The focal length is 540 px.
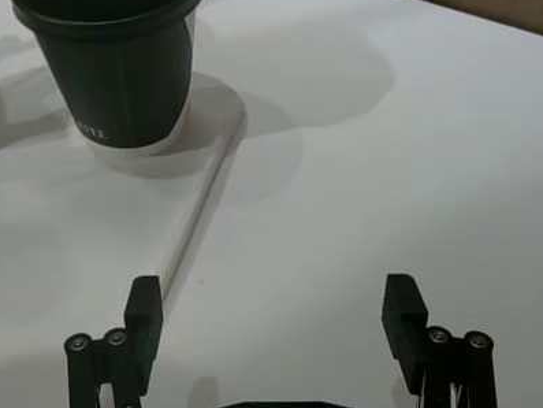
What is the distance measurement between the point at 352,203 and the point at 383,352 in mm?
81

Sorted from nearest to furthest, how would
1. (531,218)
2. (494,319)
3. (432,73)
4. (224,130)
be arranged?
(494,319)
(531,218)
(224,130)
(432,73)

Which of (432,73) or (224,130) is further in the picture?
(432,73)

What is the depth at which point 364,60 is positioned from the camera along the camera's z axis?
361 millimetres

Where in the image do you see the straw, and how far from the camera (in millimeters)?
(199, 200), 286 millimeters

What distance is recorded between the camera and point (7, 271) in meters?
0.255

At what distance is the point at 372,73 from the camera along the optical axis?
355 millimetres

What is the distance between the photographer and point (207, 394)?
0.743ft

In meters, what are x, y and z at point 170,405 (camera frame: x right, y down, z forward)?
(-0.042, 0.083, 0.223)

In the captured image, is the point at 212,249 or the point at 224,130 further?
the point at 224,130

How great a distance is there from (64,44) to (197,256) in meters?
0.117

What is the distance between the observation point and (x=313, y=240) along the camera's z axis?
0.906 feet

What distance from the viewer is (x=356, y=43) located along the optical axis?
37.2 centimetres

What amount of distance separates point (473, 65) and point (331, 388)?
0.236 metres

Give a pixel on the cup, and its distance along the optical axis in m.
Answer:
(111, 43), 0.223 m

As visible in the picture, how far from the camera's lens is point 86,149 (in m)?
0.305

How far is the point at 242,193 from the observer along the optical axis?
29.2 centimetres

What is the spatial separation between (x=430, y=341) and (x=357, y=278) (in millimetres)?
112

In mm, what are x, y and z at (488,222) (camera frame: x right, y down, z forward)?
(111, 9, 285)
